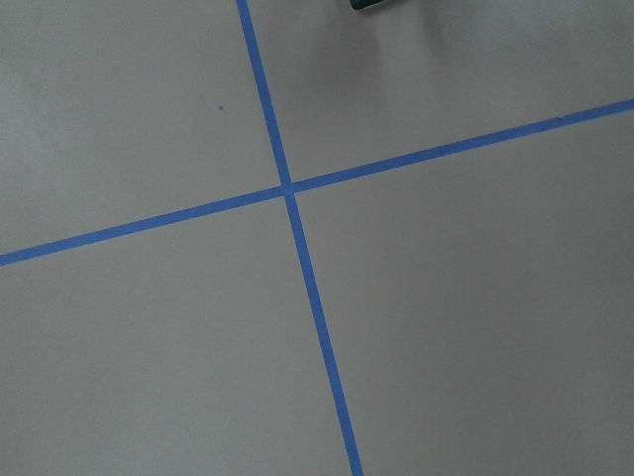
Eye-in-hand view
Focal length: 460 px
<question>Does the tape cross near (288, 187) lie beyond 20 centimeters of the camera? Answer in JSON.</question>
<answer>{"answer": true}</answer>
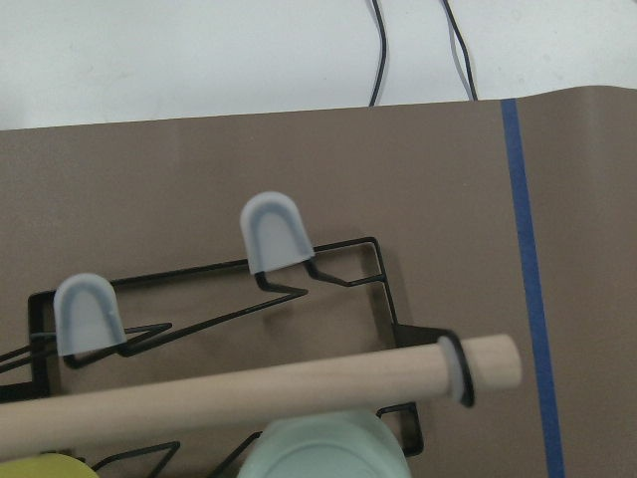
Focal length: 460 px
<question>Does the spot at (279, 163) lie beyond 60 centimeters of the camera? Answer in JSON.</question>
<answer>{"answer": false}</answer>
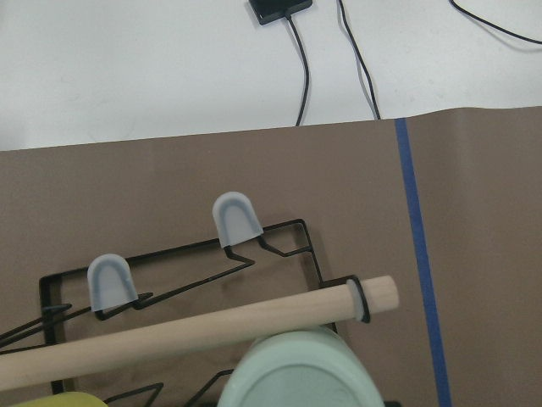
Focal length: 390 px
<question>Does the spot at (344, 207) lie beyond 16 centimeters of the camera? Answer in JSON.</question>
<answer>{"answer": true}</answer>
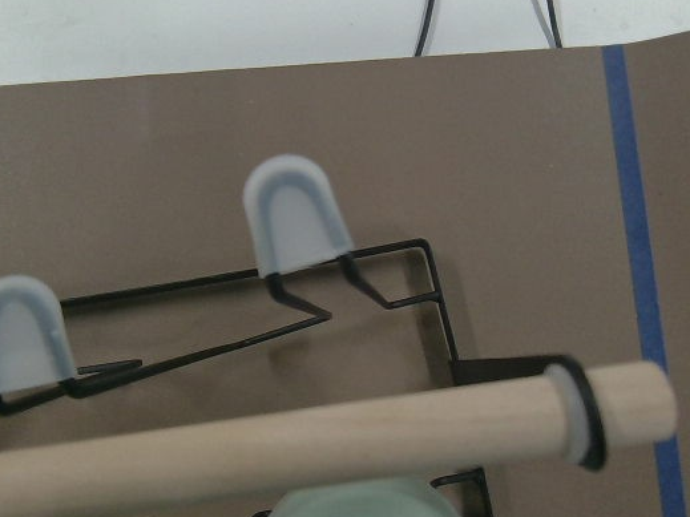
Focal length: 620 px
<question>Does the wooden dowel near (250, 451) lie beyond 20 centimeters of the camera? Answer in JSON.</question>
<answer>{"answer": false}</answer>
